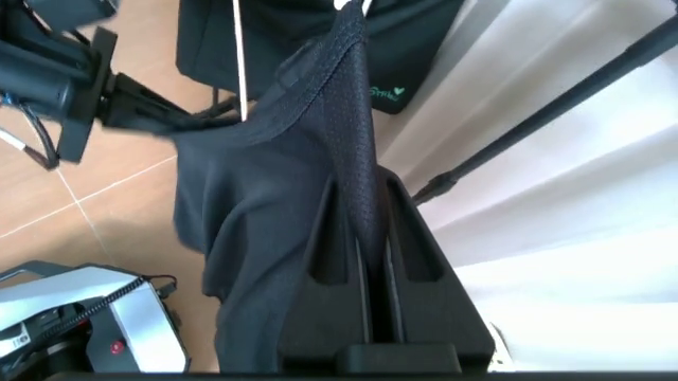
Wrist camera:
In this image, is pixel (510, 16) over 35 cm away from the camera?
yes
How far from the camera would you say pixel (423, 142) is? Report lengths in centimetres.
Estimated at 87.9 cm.
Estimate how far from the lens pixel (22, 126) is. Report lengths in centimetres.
It's roughly 110.8 cm from the lens.
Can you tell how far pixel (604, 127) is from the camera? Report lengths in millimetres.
Maybe 547 mm.
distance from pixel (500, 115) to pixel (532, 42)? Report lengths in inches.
It comes to 5.4 in.
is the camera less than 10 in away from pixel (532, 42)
no
